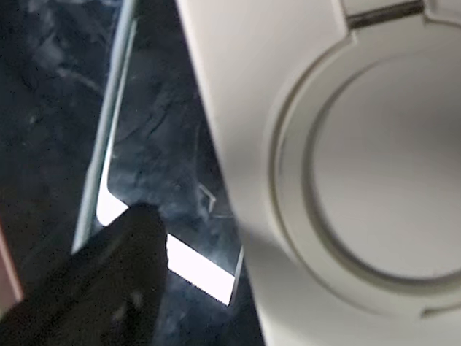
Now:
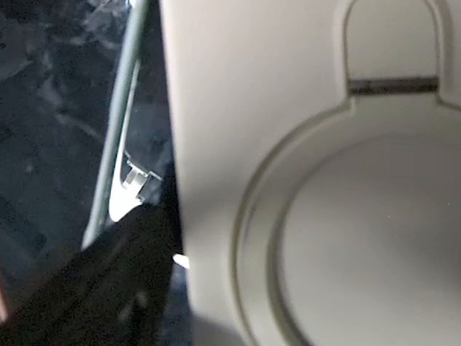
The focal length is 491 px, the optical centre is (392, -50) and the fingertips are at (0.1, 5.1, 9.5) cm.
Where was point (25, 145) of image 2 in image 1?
[27, 99]
